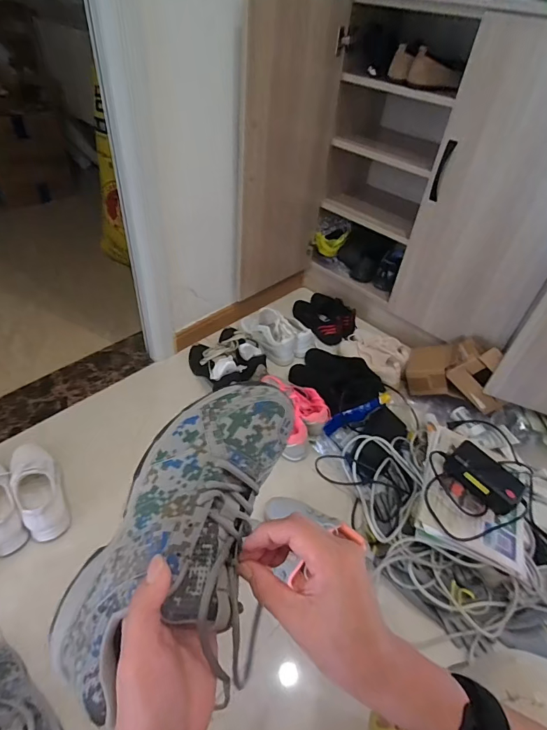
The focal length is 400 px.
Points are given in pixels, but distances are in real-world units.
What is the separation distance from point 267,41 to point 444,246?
26.91 inches

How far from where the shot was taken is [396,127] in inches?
46.35

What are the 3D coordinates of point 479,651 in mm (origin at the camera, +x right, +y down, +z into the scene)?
(396, 550, 765)

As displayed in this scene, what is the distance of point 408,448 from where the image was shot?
3.344 ft

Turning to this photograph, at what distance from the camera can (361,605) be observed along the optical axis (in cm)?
26.6

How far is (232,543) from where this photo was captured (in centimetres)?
30.7

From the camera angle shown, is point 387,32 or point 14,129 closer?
point 387,32

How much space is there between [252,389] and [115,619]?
191mm

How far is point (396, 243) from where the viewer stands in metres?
1.371

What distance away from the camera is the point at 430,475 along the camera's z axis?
898mm

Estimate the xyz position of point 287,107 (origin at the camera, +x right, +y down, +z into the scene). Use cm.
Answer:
(3.7, -68.3, 107.5)

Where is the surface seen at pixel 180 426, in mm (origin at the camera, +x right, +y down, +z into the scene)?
(-78, 51, 334)

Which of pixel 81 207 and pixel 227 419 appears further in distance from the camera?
pixel 81 207

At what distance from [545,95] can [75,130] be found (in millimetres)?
2215

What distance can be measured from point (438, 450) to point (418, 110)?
89.5 centimetres

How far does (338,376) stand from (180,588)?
96.8 centimetres

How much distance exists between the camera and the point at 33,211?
2140 millimetres

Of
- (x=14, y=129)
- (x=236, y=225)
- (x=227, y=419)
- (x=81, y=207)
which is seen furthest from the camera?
(x=81, y=207)

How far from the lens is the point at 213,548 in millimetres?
291

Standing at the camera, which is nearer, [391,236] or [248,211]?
[248,211]

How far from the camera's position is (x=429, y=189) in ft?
3.625

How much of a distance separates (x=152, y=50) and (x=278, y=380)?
0.782m

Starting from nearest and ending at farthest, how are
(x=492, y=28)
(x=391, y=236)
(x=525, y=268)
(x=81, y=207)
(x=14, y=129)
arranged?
(x=492, y=28), (x=525, y=268), (x=391, y=236), (x=14, y=129), (x=81, y=207)
